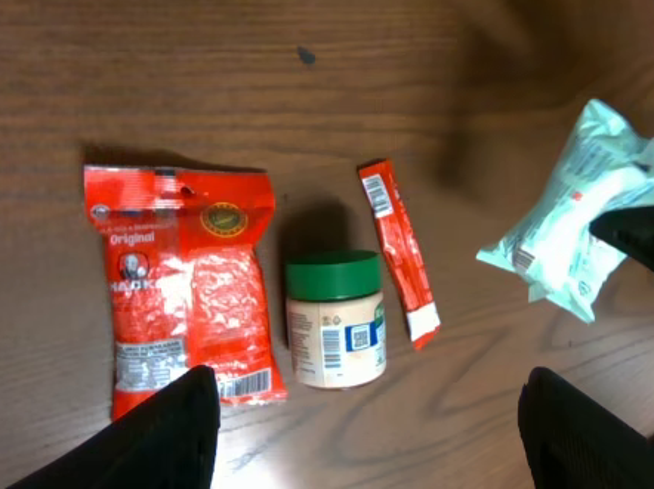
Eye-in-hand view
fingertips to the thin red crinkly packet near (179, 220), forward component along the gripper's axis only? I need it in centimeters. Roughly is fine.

Around 19 centimeters

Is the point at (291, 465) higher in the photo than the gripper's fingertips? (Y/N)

N

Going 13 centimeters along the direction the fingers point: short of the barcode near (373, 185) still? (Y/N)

Y

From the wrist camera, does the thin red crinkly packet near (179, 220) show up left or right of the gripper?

Left

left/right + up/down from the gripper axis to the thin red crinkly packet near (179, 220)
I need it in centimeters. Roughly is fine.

11 centimeters left, then 6 centimeters down

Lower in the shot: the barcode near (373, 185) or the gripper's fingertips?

The gripper's fingertips

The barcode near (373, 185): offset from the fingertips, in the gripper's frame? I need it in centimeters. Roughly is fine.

1 centimeter right, then 7 centimeters down, then 28 centimeters forward

